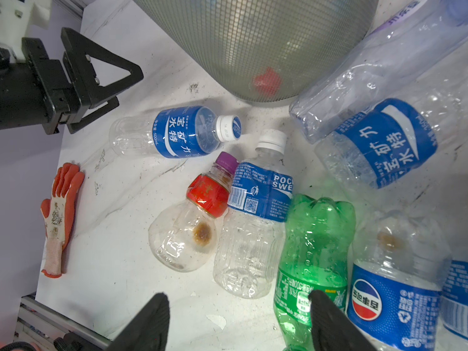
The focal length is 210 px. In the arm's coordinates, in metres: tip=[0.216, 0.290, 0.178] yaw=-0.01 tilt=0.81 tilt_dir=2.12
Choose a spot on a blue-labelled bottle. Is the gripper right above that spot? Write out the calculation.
Blue-labelled bottle: at (395, 292)
Spot straight below the gripper: (293, 264)
Offset right in the image ≈ 0.071 m
Offset up in the image ≈ -0.012 m
Image right, in the arm's axes = (cos(yaw), sin(yaw)) = (cos(-0.01), sin(-0.01)) = (1.000, -0.010)
Image up, in the arm's axes = (-sin(yaw), cos(yaw)) = (0.010, 1.000)
Move = offset right × image right + offset up × image up = 0.071 × (1.000, -0.010) + (-0.012) × (0.010, 1.000) = (0.071, -0.013) m
Goal = tip + move = (0.216, 0.290) + (0.071, -0.013) = (0.287, 0.277) m
Length of the move = √(0.071² + (-0.013)²) = 0.072 m
Lined up (within 0.02 m)? 0.072 ≥ 0.02, so no
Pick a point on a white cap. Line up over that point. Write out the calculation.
White cap: at (272, 140)
Spot straight below the gripper: (293, 264)
Offset right in the image ≈ -0.018 m
Offset up in the image ≈ 0.115 m
Image right, in the arm's axes = (cos(yaw), sin(yaw)) = (cos(-0.01), sin(-0.01)) = (1.000, -0.010)
Image up, in the arm's axes = (-sin(yaw), cos(yaw)) = (0.010, 1.000)
Move = offset right × image right + offset up × image up = -0.018 × (1.000, -0.010) + 0.115 × (0.010, 1.000) = (-0.017, 0.115) m
Goal = tip + move = (0.216, 0.290) + (-0.017, 0.115) = (0.199, 0.405) m
Length of the move = √((-0.017)² + 0.115²) = 0.116 m
Lined up to begin with (within 0.02 m)? 0.116 ≥ 0.02, so no
